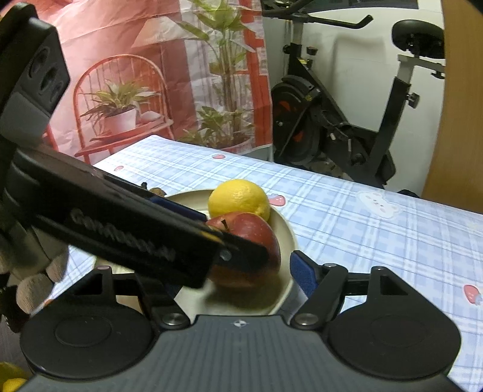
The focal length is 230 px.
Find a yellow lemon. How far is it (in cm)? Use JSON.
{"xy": [234, 195], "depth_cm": 20.4}
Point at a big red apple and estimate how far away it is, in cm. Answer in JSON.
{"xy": [245, 225], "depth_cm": 13.4}
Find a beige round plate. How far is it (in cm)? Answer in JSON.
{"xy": [210, 300], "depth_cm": 17.0}
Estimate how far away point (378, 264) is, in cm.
17.7
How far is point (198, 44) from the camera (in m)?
0.78
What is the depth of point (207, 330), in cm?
5.2
